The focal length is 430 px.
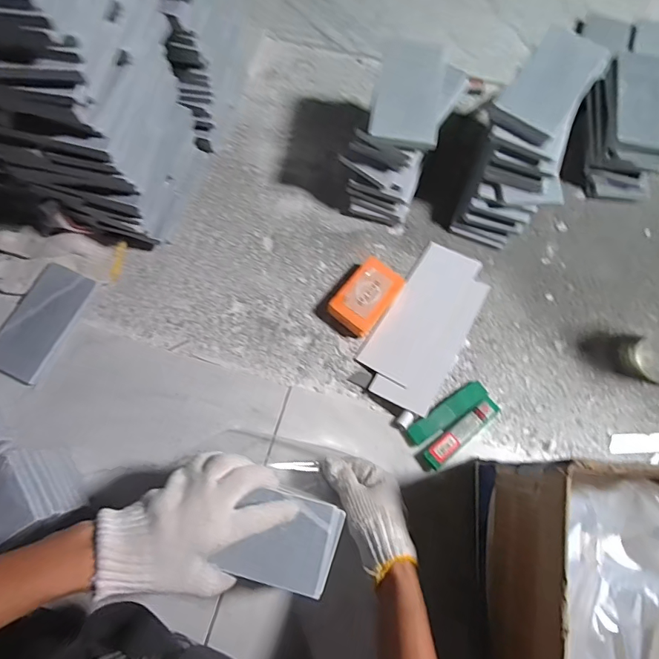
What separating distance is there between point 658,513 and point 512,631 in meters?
0.182

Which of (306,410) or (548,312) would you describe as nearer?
(306,410)

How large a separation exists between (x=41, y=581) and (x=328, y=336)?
37.6 centimetres

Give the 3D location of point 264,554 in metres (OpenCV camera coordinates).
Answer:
(-0.056, 0.195, 0.368)

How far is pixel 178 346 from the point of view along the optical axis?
55.8 cm

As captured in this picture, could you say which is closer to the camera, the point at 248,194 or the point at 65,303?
the point at 65,303

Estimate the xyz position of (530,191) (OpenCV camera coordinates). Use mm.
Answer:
(255, -175, 547)

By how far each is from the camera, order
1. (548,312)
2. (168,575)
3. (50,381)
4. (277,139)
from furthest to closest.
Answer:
1. (277,139)
2. (548,312)
3. (50,381)
4. (168,575)

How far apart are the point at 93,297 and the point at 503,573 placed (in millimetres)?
573

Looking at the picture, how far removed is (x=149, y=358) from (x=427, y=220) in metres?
0.435

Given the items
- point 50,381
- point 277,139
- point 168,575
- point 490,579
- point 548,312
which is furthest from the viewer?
point 277,139

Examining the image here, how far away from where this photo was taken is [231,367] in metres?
0.550

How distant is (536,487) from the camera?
350 mm

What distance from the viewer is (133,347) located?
55.2 cm

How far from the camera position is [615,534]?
1.354 feet

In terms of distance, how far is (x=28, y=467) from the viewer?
0.420 m

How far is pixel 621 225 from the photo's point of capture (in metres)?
0.635

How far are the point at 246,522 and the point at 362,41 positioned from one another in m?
0.750

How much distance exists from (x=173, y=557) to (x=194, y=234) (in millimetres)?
426

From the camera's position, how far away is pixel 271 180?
0.646 m

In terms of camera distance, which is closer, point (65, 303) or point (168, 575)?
point (168, 575)

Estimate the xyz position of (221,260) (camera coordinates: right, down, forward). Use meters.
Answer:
(-0.152, -0.098, 0.599)

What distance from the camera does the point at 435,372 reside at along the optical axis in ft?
1.743
